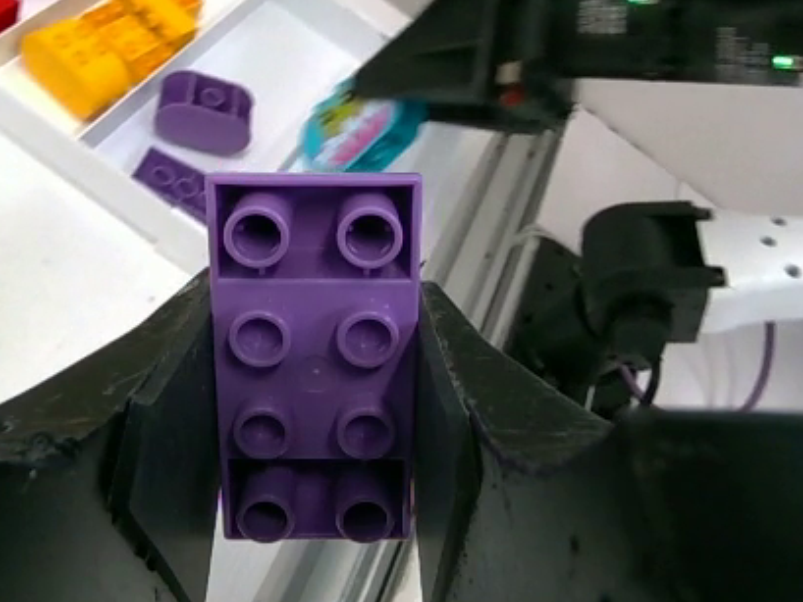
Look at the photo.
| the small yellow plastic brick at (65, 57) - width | 6 cm. |
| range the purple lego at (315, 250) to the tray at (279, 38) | 52 cm. |
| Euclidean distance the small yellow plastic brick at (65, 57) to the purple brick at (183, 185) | 10 cm. |
